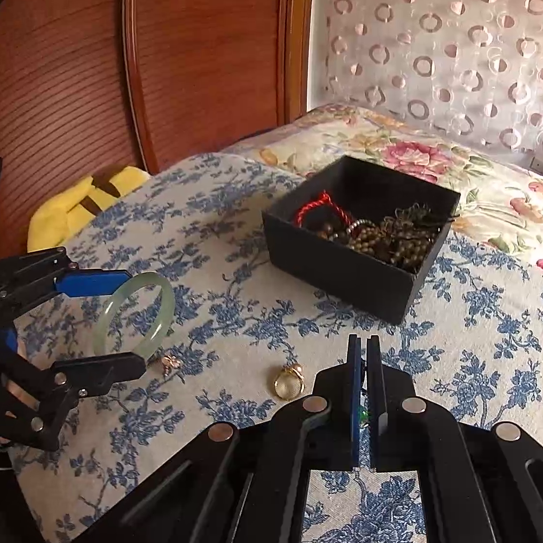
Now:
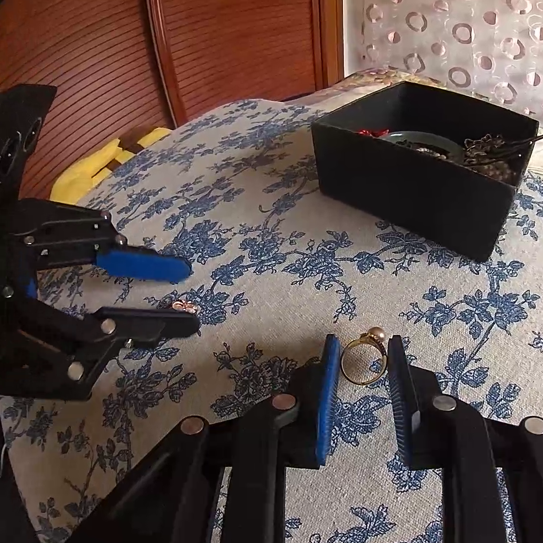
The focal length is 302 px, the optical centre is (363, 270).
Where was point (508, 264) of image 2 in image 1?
[419, 325]
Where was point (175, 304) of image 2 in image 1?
[163, 359]
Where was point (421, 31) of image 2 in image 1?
[383, 64]
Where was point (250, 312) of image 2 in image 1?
[220, 366]
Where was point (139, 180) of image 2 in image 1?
[117, 235]
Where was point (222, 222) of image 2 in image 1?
[193, 288]
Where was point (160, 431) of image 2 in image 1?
[163, 453]
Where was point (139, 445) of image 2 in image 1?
[144, 466]
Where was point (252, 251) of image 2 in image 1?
[219, 315]
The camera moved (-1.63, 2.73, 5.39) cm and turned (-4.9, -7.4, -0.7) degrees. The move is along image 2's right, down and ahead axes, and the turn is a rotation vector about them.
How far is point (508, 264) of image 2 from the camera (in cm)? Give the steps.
Same point in image 1: (419, 325)
Lens distortion: too large to triangulate
Depth by eye ~ 16.9 cm
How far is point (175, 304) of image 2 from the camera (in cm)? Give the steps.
Same point in image 1: (163, 359)
Lens distortion: too large to triangulate
Depth by eye ~ 15.0 cm
